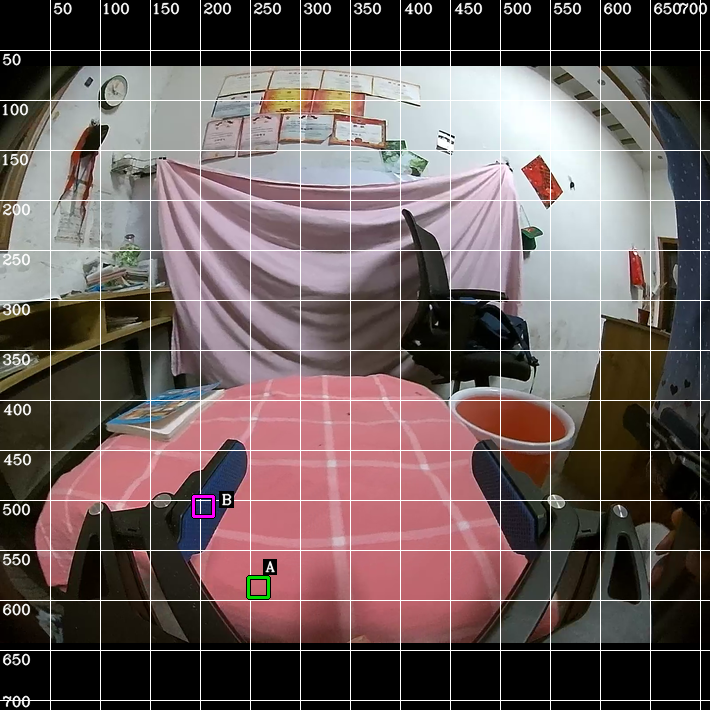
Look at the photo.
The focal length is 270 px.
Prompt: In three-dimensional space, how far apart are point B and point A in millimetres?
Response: 126 mm

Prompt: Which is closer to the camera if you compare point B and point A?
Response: point B

